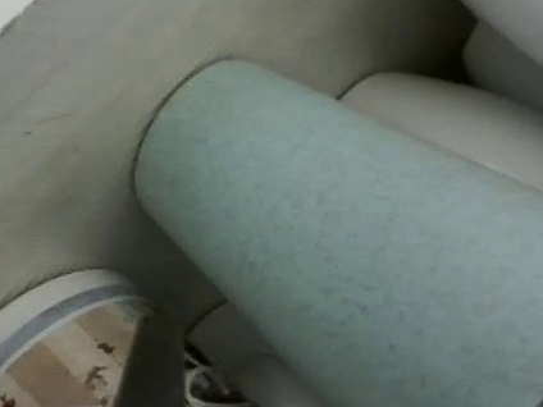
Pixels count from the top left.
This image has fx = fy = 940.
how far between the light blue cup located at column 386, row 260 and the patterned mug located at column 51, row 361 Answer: 9.4 cm
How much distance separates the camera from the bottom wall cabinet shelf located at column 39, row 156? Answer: 23.5 cm
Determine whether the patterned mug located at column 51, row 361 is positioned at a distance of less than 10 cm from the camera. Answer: nope
